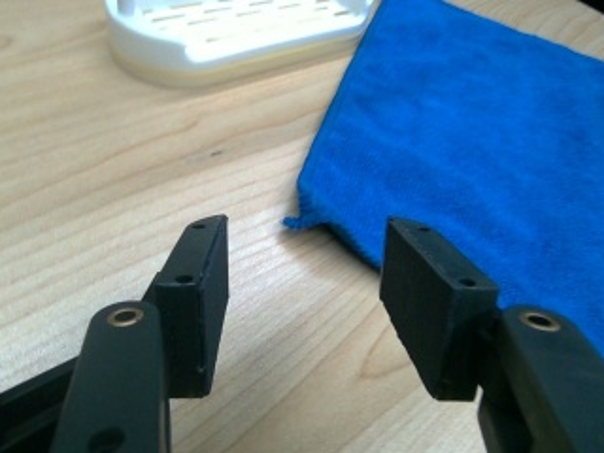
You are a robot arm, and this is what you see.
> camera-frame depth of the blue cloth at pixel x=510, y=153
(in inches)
Somewhere near 9.4 in.
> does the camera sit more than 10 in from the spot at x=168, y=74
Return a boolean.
false
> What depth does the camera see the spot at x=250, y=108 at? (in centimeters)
20.3 cm, roughly.
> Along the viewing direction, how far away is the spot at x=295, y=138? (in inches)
Around 7.8 in.
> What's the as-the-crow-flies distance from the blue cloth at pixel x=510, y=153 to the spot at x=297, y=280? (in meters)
Around 0.159 m, point to point.
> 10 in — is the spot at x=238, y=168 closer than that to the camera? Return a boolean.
true
